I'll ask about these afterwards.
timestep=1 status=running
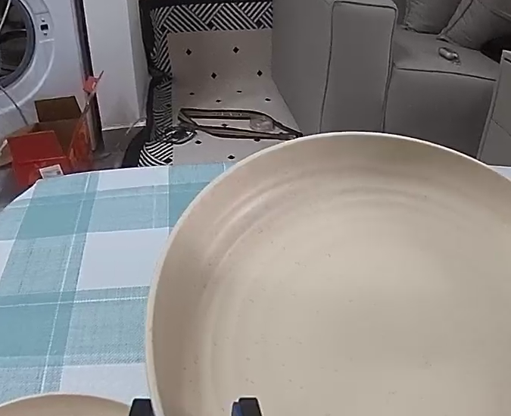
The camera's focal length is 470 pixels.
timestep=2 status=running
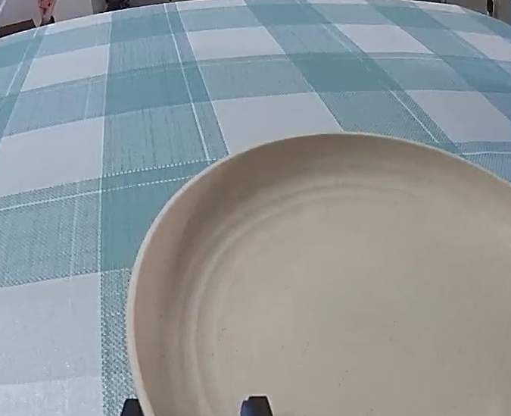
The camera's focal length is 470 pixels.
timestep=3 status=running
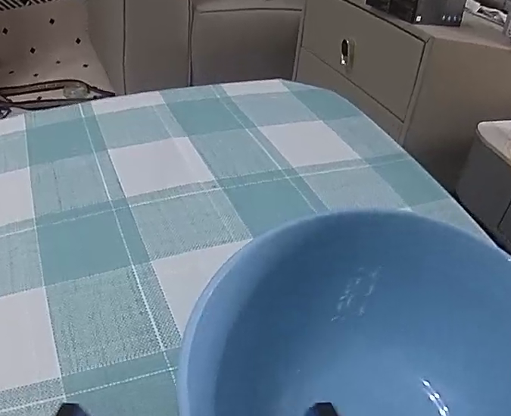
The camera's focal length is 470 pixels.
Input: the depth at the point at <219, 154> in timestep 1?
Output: 5 ft
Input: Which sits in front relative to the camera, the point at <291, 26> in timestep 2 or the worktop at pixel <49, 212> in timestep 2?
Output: the worktop at pixel <49, 212> in timestep 2
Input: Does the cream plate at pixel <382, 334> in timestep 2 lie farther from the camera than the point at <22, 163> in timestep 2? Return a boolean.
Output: false
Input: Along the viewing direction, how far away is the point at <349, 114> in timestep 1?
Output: 4 ft
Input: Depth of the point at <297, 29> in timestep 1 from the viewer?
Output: 5 ft
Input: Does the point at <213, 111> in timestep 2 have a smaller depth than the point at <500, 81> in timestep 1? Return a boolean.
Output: true
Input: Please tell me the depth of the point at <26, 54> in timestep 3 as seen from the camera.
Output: 6 ft
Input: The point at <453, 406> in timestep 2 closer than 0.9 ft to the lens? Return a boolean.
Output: true
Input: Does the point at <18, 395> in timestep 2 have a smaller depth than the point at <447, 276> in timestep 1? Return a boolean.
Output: true
